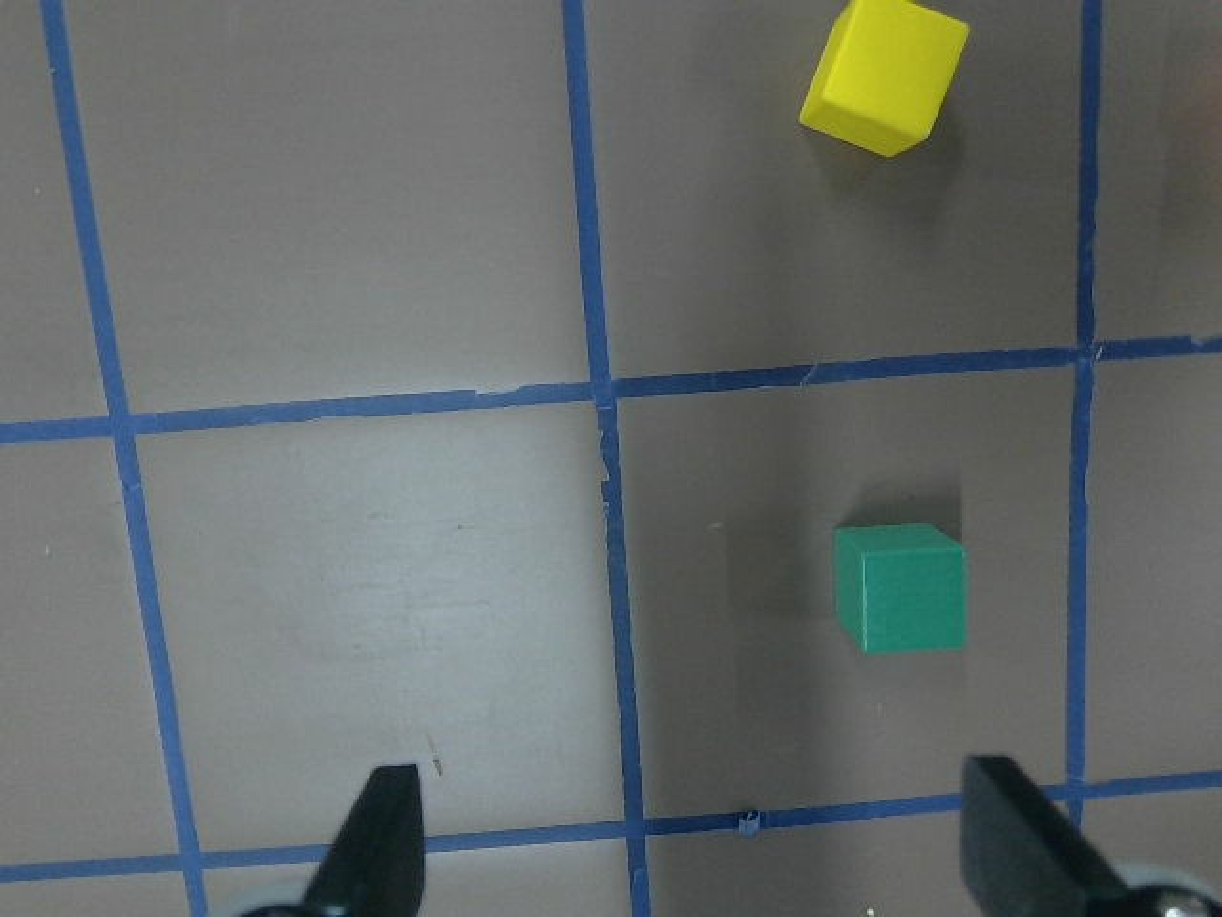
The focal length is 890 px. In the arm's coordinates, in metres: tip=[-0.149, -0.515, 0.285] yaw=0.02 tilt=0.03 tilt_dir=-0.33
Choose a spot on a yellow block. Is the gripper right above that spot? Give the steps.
Yellow block: at (888, 62)
Where the gripper would land: (628, 503)
Gap right in the image ≈ 0.111 m
Gap up in the image ≈ 0.196 m
Image right, in the arm's axes = (cos(yaw), sin(yaw)) = (cos(0.02), sin(0.02)) = (1.000, 0.020)
Image up, in the arm's axes = (-sin(yaw), cos(yaw)) = (-0.020, 1.000)
Move = gap right * image right + gap up * image up = 0.111 * (1.000, 0.020) + 0.196 * (-0.020, 1.000) = (0.107, 0.198) m
Goal = tip + move = (-0.149, -0.515) + (0.107, 0.198) = (-0.042, -0.317) m
Length of the move = sqrt(0.107^2 + 0.198^2) = 0.225 m
Lined up (within 0.02 m)? 0.225 >= 0.02, so no
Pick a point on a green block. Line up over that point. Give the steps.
Green block: at (902, 574)
Where the gripper would land: (628, 503)
Gap right in the image ≈ 0.125 m
Gap up in the image ≈ -0.028 m
Image right, in the arm's axes = (cos(yaw), sin(yaw)) = (cos(0.02), sin(0.02)) = (1.000, 0.020)
Image up, in the arm's axes = (-sin(yaw), cos(yaw)) = (-0.020, 1.000)
Move = gap right * image right + gap up * image up = 0.125 * (1.000, 0.020) + (-0.028) * (-0.020, 1.000) = (0.126, -0.026) m
Goal = tip + move = (-0.149, -0.515) + (0.126, -0.026) = (-0.023, -0.541) m
Length of the move = sqrt(0.126^2 + (-0.026)^2) = 0.129 m
Lined up before the move (within 0.02 m)? 0.129 >= 0.02, so no
